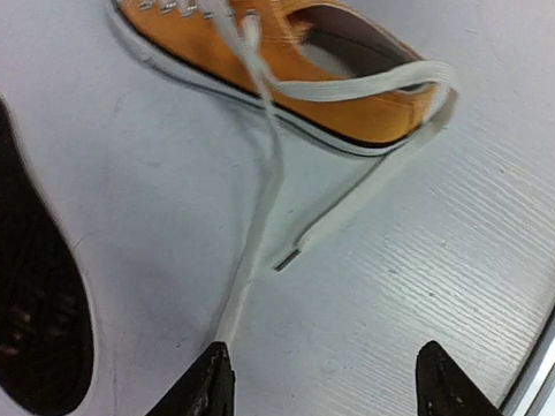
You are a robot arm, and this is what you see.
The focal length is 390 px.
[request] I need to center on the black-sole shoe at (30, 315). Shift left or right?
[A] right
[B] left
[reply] B
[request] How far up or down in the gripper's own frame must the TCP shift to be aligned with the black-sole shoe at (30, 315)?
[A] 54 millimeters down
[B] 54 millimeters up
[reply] A
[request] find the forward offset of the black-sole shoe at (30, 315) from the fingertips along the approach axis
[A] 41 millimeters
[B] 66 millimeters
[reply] A
